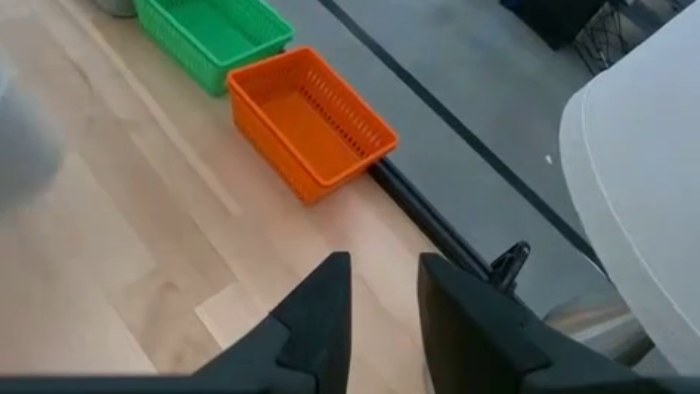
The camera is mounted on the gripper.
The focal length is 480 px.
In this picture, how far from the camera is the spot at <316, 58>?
52.8 cm
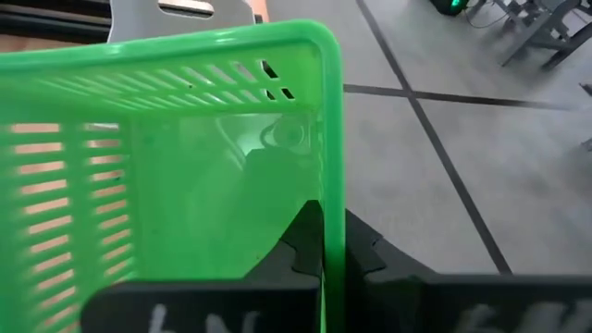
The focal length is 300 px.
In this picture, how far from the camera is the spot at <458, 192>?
148.6 cm
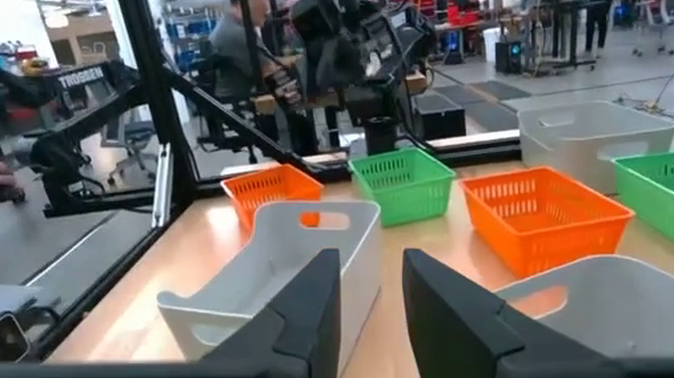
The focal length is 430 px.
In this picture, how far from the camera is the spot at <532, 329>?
6.5 cm
